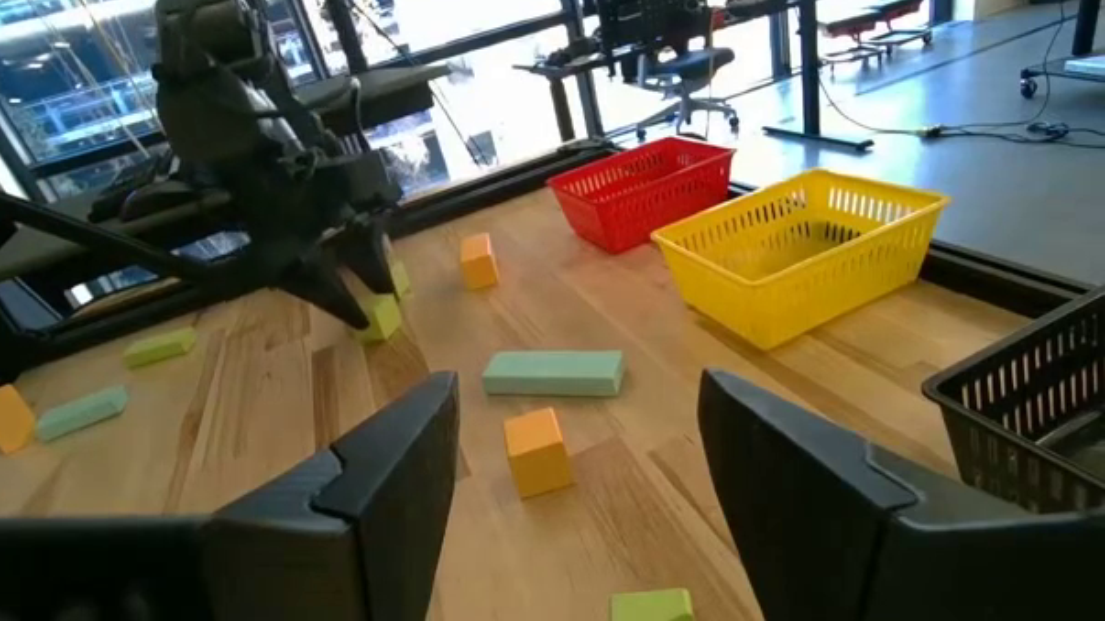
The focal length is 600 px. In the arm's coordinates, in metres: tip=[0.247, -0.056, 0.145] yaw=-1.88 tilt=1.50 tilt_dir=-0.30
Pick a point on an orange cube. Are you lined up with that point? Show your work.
Orange cube: pixel (537, 449)
Going straight down, the gripper lands: below the image
Error right in the image ~ -0.036 m
Error up in the image ~ 0.144 m
Image right, in the arm's axes = (cos(yaw), sin(yaw)) = (cos(-1.88), sin(-1.88)) = (-0.304, -0.953)
Image up, in the arm's axes = (-sin(yaw), cos(yaw)) = (0.953, -0.304)
Move = error right * image right + error up * image up = -0.036 * (-0.304, -0.953) + 0.144 * (0.953, -0.304) = (0.148, -0.009) m
Goal = tip + move = (0.247, -0.056) + (0.148, -0.009) = (0.395, -0.065) m
Distance to move = sqrt(0.148**2 + (-0.009)**2) = 0.148 m
Lined up (within 0.02 m)? 0.148 >= 0.02, so no
